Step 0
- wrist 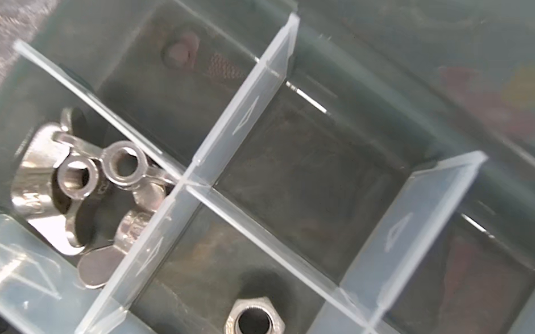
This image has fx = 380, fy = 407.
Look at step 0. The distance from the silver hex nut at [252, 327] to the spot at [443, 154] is 104mm.
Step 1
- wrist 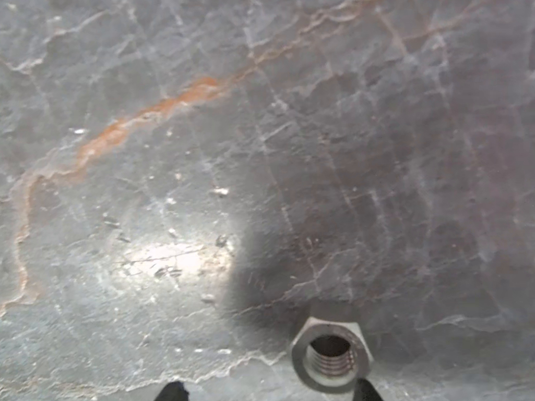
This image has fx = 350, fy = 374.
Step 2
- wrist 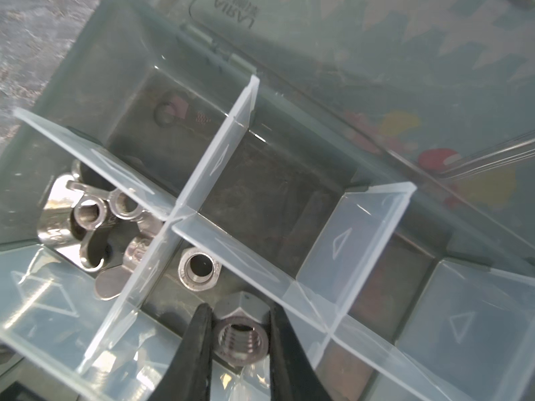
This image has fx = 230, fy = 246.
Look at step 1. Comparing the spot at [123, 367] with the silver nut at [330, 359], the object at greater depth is the spot at [123, 367].
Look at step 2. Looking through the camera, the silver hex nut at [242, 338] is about 90mm away.
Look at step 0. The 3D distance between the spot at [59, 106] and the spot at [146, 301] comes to 89mm.
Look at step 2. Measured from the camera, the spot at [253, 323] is 83mm away.
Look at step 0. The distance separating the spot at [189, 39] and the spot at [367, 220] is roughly 116mm.
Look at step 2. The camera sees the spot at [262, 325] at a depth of 82mm.
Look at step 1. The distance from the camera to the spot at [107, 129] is 111mm.
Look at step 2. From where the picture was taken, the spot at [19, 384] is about 108mm away.
